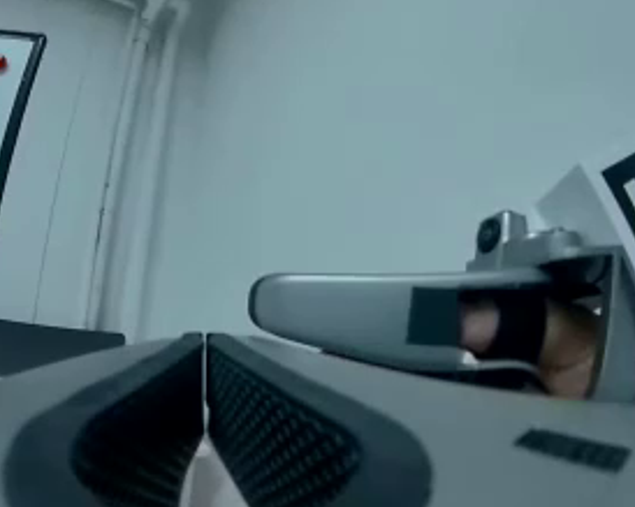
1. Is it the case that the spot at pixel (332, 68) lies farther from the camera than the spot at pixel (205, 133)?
no
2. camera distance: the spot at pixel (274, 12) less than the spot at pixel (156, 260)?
yes
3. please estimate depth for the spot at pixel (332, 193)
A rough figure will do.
about 3 feet
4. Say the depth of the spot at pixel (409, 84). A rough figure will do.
about 3 feet
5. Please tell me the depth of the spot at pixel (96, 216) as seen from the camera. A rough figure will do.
about 5 feet
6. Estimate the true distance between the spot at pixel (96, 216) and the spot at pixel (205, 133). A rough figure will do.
about 2 feet
